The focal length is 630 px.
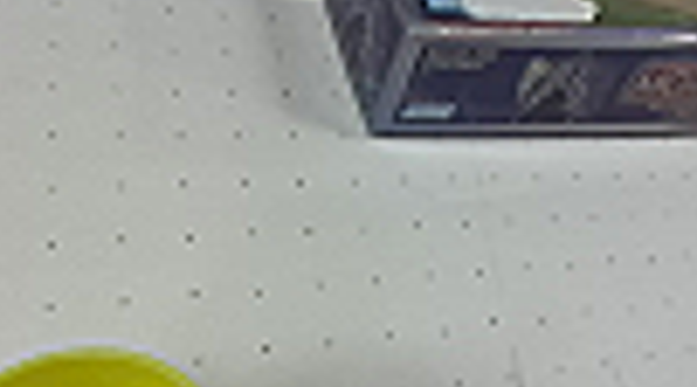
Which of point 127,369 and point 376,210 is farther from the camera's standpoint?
point 376,210

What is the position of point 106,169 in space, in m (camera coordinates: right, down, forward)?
(-0.101, -0.010, 0.274)

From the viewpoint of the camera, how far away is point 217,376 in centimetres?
23.7

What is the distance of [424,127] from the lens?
1.021 ft

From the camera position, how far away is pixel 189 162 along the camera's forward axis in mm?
285

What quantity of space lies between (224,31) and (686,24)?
23.4 centimetres

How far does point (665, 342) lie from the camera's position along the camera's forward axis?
28.6cm

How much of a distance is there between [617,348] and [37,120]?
277 millimetres

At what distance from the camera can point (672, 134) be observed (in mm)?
366

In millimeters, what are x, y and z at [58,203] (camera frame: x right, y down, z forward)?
(-116, 5, 261)

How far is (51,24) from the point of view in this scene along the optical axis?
0.31m

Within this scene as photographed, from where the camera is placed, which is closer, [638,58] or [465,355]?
[465,355]

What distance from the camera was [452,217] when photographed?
0.30 meters

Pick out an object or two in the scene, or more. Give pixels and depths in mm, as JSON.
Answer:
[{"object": "flat blue game box", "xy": [631, 10], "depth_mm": 303}]

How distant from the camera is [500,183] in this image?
31.8cm

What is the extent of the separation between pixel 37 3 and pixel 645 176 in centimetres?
32.4

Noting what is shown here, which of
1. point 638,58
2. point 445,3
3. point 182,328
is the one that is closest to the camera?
point 182,328

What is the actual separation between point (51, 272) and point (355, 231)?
122 millimetres
